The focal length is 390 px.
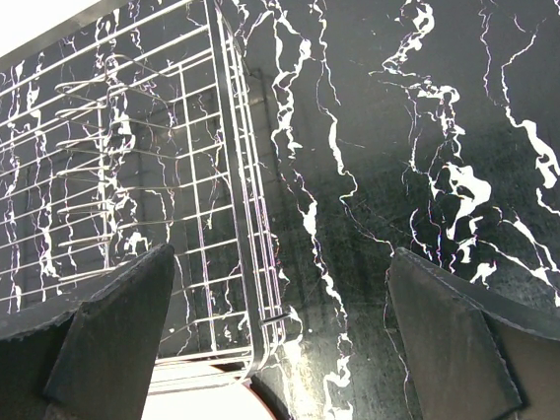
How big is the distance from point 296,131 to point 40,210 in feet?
1.09

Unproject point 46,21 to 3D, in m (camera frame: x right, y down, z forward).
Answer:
(-0.277, -0.224, 0.453)

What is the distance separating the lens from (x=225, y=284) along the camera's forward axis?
351 millimetres

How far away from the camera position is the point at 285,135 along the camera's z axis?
1.161ft

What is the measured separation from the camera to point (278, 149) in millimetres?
354

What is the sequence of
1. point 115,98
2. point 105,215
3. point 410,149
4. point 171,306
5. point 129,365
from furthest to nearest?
point 115,98 → point 105,215 → point 171,306 → point 410,149 → point 129,365

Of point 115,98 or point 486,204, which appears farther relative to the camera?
point 115,98

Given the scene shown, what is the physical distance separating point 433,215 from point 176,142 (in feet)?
0.85

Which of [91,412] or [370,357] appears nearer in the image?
[91,412]

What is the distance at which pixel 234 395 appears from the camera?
317mm

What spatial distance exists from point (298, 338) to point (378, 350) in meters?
0.06

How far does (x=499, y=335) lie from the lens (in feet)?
0.24

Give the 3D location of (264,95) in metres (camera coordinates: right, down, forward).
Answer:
(-0.015, -0.110, 0.370)

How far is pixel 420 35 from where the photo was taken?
1.054ft

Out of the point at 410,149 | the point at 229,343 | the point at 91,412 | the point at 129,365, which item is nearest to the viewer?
the point at 91,412

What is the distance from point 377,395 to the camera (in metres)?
0.29

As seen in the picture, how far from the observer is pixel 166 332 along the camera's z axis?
36.6 cm

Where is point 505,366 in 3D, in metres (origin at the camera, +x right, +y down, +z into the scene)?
(0.042, 0.029, 0.071)

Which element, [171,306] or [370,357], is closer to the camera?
[370,357]

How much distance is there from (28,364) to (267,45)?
1.204 feet

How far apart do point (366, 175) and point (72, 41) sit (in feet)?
1.42

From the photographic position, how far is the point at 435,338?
104mm

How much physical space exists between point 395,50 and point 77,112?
37.7 centimetres
